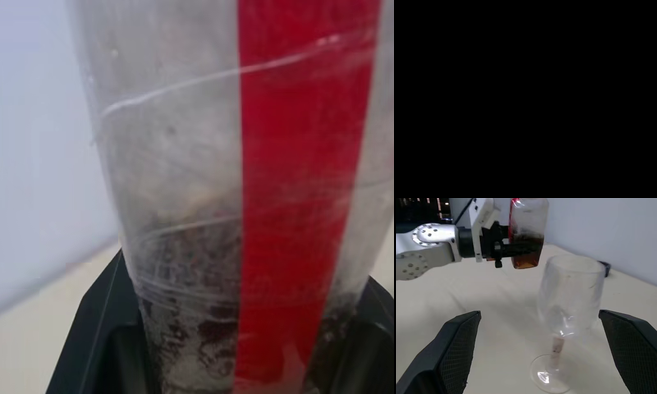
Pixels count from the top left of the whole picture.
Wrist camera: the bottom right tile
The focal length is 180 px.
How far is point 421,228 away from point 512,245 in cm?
15.0

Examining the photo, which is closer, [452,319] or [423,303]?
[452,319]

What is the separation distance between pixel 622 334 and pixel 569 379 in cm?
21.1

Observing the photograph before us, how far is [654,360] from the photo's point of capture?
0.205ft

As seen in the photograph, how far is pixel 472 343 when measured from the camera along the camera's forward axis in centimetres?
8.6

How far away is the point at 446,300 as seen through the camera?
43.2 cm

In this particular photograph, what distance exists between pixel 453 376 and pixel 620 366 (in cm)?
7.3

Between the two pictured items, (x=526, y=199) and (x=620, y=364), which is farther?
(x=526, y=199)

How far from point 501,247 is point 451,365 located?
0.258 metres

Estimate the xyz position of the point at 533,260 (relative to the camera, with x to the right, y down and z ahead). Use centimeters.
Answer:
(1.4, -6.7, 34.4)

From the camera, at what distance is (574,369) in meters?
0.275

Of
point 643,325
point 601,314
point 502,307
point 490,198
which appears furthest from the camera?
point 502,307

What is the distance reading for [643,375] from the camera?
0.221 feet

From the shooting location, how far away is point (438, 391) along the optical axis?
0.059 meters

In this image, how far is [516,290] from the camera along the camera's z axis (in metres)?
0.478

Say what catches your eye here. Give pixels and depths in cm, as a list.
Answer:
- bottle (526, 232): 29.1 cm

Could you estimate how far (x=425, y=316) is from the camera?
374 millimetres

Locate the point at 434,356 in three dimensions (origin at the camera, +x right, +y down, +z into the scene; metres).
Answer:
(-0.031, 0.020, 0.059)
